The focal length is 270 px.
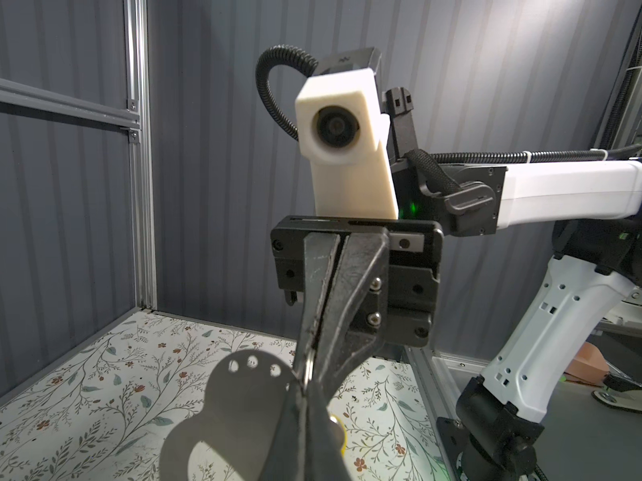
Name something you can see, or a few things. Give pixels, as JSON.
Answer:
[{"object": "plate", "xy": [234, 399]}]

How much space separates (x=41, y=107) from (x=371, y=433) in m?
0.76

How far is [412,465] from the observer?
432 millimetres

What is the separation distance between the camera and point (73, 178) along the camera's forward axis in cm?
50.2

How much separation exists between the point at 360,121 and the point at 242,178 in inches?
23.32

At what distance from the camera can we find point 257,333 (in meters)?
0.69

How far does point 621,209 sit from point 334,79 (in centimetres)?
36.2

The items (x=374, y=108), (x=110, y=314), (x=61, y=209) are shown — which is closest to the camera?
(x=374, y=108)

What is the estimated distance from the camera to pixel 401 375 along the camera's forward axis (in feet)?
2.02

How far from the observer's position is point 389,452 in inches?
17.45

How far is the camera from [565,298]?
35.3cm

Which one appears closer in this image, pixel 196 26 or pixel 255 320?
pixel 196 26

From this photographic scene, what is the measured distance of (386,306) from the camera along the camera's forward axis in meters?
0.16

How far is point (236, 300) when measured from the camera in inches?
28.94

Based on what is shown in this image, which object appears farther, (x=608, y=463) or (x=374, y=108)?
(x=608, y=463)

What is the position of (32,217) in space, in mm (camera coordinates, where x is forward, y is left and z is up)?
(438, 508, 37)

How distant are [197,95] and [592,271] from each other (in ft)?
2.49

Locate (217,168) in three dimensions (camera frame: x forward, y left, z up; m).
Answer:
(0.655, 0.259, 0.167)
